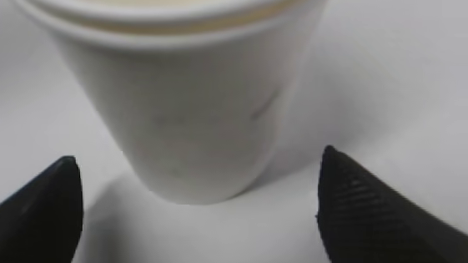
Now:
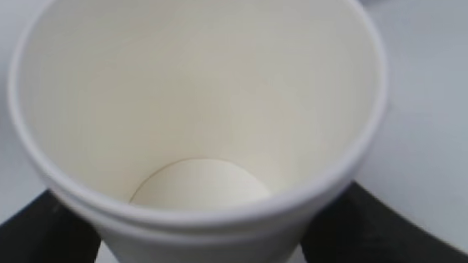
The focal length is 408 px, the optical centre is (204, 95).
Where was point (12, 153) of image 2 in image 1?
[1, 84]
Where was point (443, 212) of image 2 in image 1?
[424, 78]
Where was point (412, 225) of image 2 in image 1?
on the gripper
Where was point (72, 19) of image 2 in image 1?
out of view
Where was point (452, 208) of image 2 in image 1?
[432, 74]
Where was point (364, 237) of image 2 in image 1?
on the gripper
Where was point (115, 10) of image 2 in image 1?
out of view
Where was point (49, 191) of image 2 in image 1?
on the gripper
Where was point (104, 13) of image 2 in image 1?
out of view
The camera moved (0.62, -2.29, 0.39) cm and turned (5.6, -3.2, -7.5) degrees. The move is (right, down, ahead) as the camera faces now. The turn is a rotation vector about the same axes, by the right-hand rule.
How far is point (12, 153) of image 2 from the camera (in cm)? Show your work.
Same point in image 1: (1, 84)
Lens distortion: small
Corrected for the turn = (1, 84) rotated by (-5.6, 3.2, 7.5) degrees = (29, 99)
Shift in y = 99 − 153 = -54 px
Pixels from centre = 99 − 95 = 4 px
Depth = (focal length × move down − pixels from centre × move ahead) ÷ shift = (408 × (-2.29) − 4 × 0.39) ÷ (-54) = (-934.32 − 1.56) ÷ (-54) = -935.88 ÷ (-54) = 17.3 cm
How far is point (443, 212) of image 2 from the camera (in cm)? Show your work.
Same point in image 1: (424, 78)
Lens distortion: small
Corrected for the turn = (424, 78) rotated by (-5.6, 3.2, 7.5) degrees = (453, 149)
Shift in y = 149 − 212 = -63 px
Pixels from centre = 149 − 95 = 54 px
Depth = (focal length × move down − pixels from centre × move ahead) ÷ shift = (408 × (-2.29) − 54 × 0.39) ÷ (-63) = (-934.32 − 21.06) ÷ (-63) = -955.38 ÷ (-63) = 15.2 cm
